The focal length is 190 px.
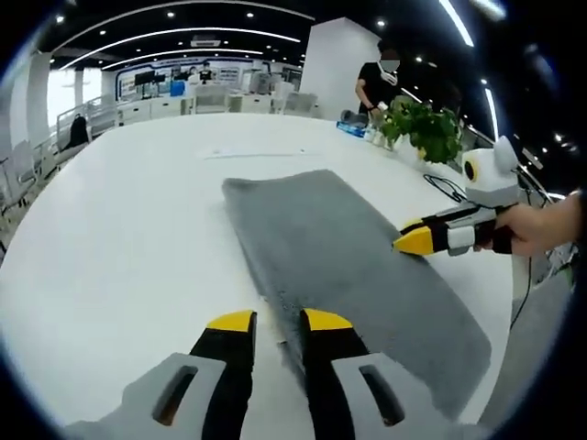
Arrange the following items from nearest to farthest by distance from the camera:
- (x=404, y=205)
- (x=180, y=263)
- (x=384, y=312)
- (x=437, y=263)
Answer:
(x=384, y=312), (x=180, y=263), (x=437, y=263), (x=404, y=205)

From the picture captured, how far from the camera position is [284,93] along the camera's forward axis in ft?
8.07

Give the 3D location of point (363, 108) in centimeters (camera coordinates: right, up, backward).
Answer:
(63.5, 95.0, -132.4)

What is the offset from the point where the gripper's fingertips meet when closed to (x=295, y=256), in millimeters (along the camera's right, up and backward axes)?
(10, 22, -40)

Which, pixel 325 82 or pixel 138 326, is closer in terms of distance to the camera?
pixel 138 326

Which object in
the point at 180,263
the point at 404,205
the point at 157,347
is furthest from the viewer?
the point at 404,205

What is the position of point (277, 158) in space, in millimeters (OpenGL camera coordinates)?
(-20, 133, -384)

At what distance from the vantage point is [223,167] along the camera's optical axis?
0.31 meters

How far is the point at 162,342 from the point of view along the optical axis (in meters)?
0.10

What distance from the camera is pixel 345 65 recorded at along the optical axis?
2.32 metres

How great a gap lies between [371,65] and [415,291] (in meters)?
1.82

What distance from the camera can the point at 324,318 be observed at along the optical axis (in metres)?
0.10

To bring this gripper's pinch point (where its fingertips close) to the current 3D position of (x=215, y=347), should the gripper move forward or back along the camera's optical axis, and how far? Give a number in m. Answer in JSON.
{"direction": "back", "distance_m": 0.058}

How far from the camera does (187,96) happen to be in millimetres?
2009

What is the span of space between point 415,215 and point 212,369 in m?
0.38

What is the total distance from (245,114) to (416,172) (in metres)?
0.78

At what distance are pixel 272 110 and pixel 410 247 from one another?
2.78 m

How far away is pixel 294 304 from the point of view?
130 millimetres

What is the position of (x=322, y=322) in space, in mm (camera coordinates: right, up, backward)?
(19, -53, -92)

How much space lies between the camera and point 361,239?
19.3 cm

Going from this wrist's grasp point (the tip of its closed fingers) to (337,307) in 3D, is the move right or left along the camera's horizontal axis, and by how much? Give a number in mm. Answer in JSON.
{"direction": "right", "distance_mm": 39}

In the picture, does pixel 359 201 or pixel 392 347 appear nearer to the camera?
pixel 392 347

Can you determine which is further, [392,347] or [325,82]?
[325,82]

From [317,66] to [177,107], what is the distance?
8.644ft

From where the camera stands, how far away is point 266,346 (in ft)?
0.38

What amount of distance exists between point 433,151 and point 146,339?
0.83m

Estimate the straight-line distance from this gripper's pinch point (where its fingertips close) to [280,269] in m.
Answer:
0.03
